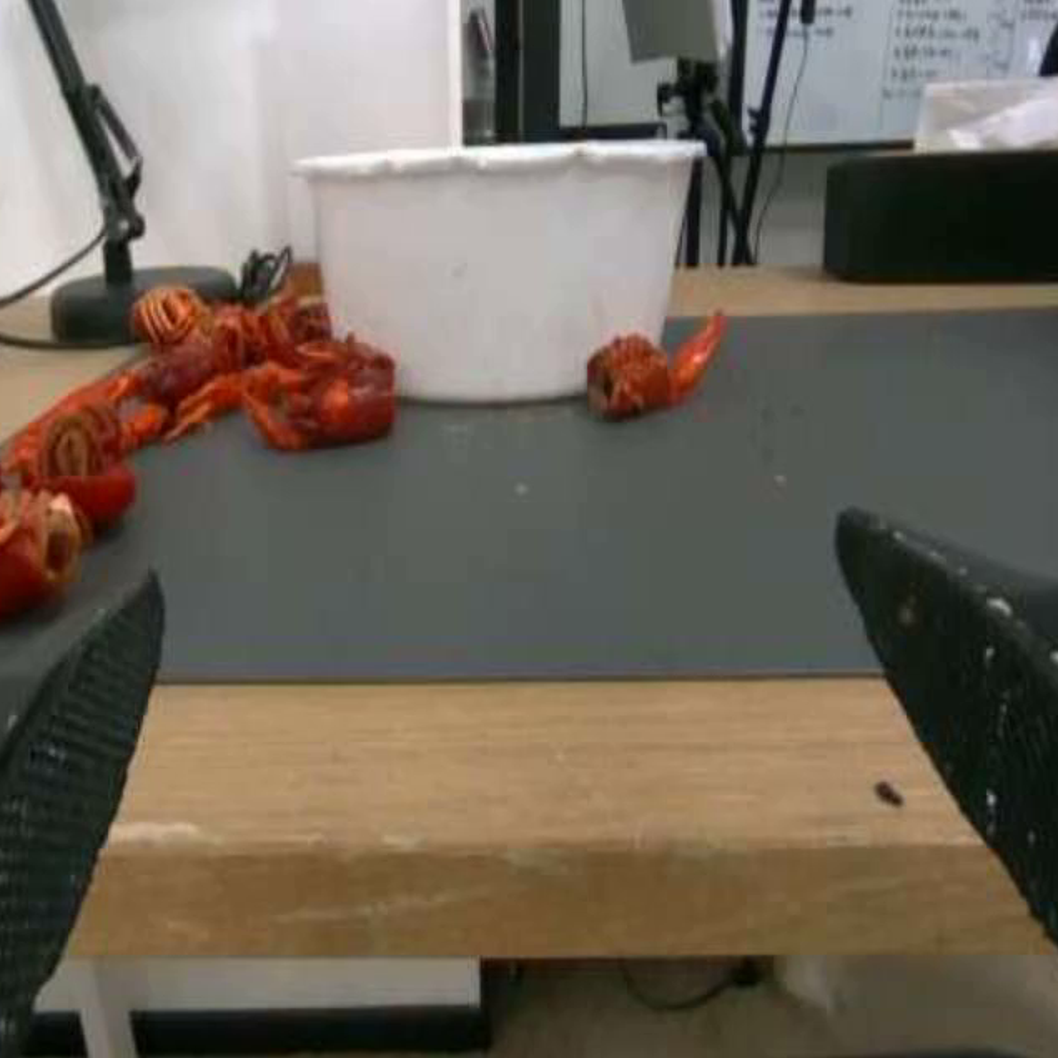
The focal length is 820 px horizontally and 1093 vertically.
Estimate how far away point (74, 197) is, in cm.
77.5
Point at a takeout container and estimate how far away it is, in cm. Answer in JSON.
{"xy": [486, 266], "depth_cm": 37.3}
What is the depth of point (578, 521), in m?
0.283
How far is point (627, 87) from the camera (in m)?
2.390
